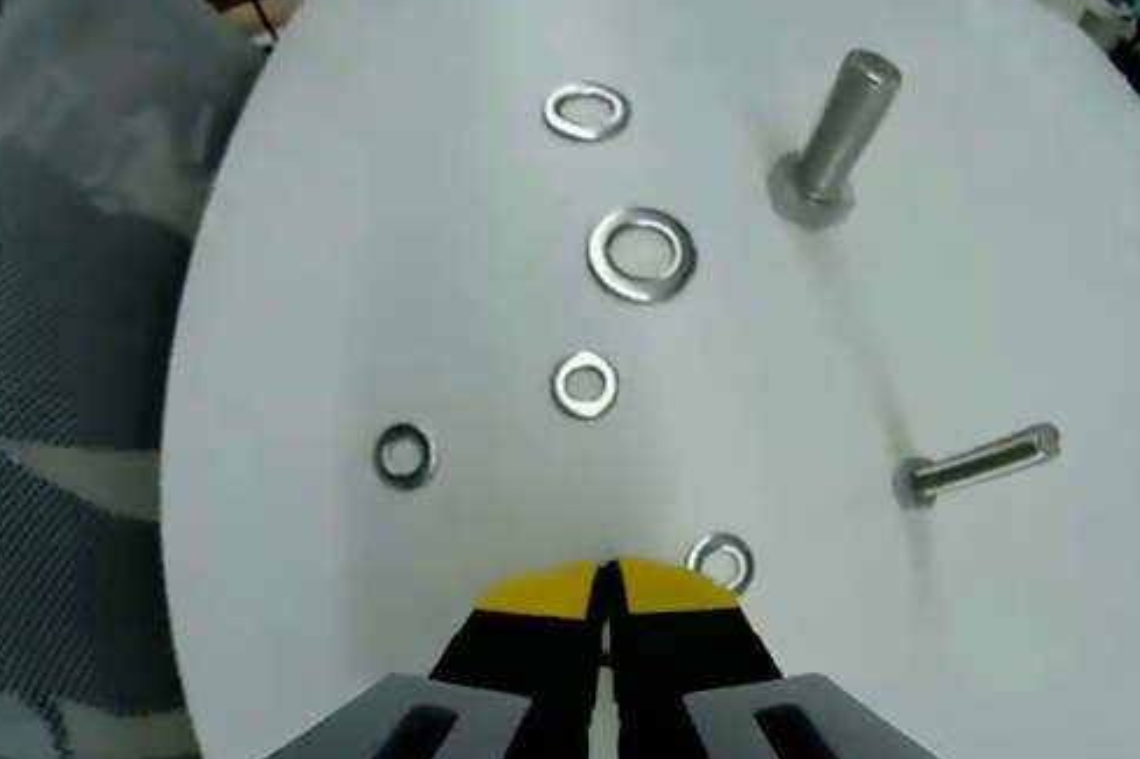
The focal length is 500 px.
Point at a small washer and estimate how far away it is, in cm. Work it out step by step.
Pixel: (587, 360)
Opposite edges: (562, 362), (607, 407)
Apparent size = √((607 − 562)² + (407 − 362)²) = 64 px
Real size ≈ 1.8 cm
Distance from the camera = focal length × real size ÷ apparent size = 500 × 1.8 ÷ 64 = 14.1 cm
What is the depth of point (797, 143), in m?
0.182
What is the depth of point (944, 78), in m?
0.218
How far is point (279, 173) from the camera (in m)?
0.179
